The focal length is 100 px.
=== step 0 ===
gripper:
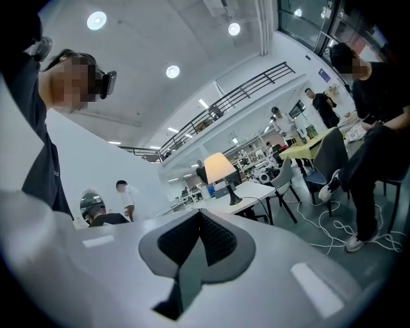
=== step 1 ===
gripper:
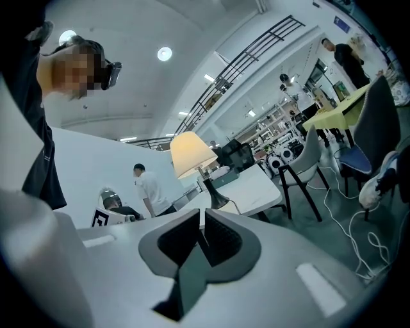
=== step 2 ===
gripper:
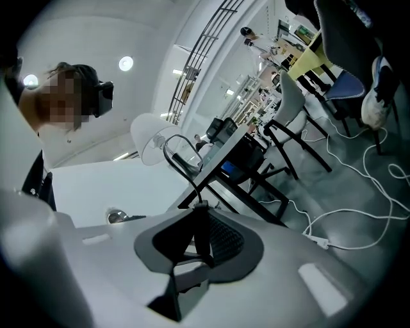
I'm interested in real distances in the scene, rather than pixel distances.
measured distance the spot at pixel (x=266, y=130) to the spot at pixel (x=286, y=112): 0.2 meters
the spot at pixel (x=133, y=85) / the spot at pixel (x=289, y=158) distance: 5.6 meters
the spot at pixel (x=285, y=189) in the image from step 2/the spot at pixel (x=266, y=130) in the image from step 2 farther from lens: the spot at pixel (x=285, y=189) in the image from step 2
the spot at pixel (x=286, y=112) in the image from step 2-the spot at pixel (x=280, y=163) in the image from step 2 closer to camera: the spot at pixel (x=286, y=112) in the image from step 2
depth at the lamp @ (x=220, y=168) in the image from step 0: 0.6 meters
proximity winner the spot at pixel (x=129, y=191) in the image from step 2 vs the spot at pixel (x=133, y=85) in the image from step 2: the spot at pixel (x=129, y=191) in the image from step 2
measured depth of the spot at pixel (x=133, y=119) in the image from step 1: 4.6 meters
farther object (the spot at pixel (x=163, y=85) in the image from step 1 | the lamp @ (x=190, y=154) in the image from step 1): the spot at pixel (x=163, y=85) in the image from step 1
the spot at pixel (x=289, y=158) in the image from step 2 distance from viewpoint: 1.0 meters
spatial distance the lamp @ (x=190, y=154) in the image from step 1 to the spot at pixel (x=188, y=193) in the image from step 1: 1.9 meters
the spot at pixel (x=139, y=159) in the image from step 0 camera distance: 2.3 meters
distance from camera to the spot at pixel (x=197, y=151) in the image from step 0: 4.3 meters
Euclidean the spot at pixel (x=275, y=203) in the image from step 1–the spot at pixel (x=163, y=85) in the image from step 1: 5.5 meters
